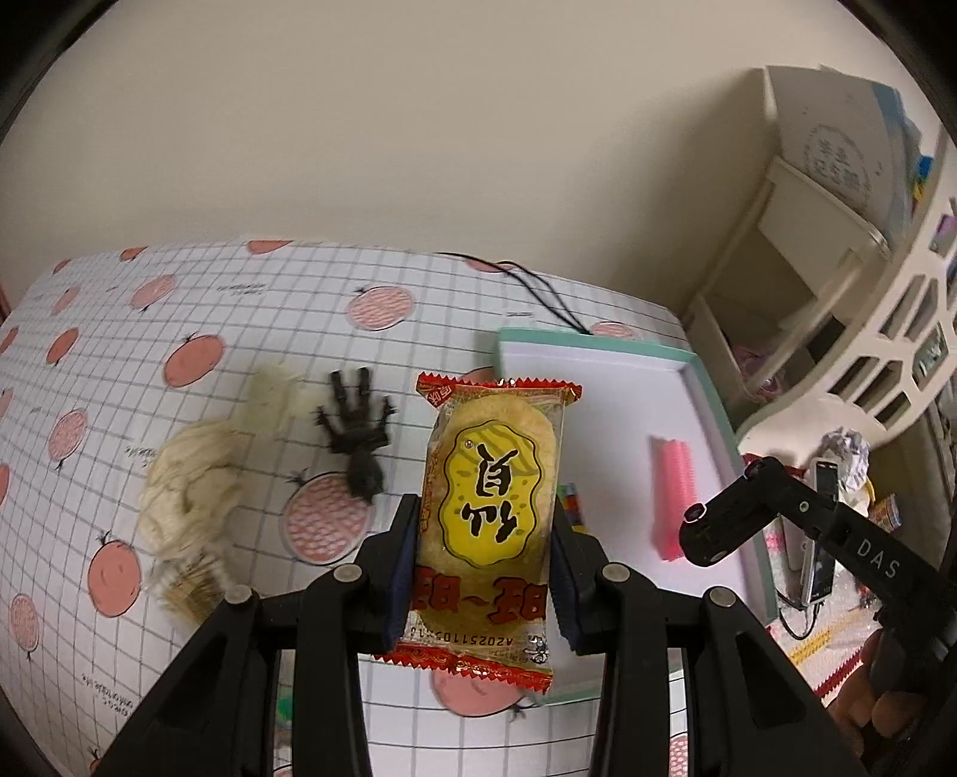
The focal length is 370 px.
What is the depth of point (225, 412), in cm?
25.4
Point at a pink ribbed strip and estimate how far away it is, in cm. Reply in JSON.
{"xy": [673, 496], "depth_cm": 26.3}
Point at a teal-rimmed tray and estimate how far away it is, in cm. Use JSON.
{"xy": [715, 413], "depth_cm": 31.9}
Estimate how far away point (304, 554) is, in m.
0.211
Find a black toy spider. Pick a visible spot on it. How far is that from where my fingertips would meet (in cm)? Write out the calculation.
Where the fingertips would meet: pixel (476, 507), depth: about 13.1 cm
Black toy spider: pixel (356, 434), depth: about 24.1 cm
Forward = object depth - fingertip depth = 24.1 - 13.1 = 11.0 cm
Right of the fingertips: about -8.1 cm
Down from the fingertips: about -1.9 cm
Total distance = sqrt(forward^2 + right^2 + down^2) = sqrt(11.0^2 + (-8.1)^2 + (-1.9)^2) = 13.8 cm
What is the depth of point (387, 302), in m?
0.356
